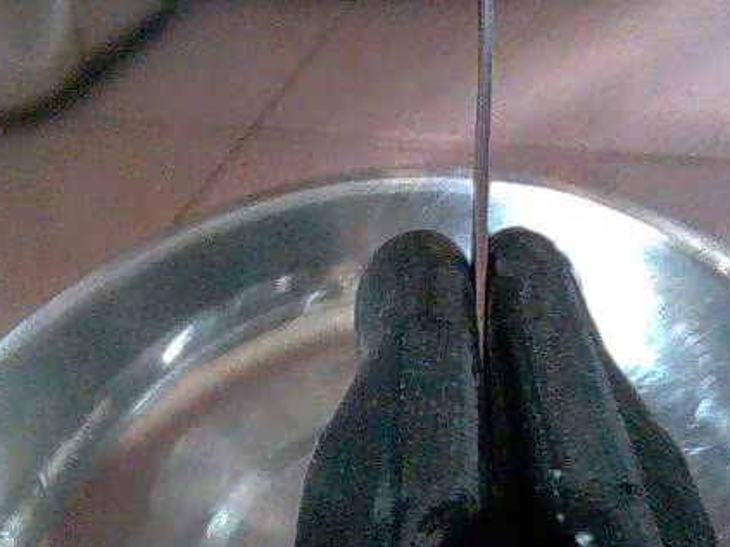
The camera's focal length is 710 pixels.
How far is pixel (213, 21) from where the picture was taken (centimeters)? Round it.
Around 31cm.
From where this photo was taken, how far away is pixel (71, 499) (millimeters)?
Close to 149mm.
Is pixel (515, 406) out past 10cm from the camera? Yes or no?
no
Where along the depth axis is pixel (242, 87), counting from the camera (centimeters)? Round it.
The camera is 27cm from pixel (242, 87).
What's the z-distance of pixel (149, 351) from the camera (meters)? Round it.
About 0.16m from the camera.
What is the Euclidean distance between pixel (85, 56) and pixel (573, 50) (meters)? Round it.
It comes to 0.18m.
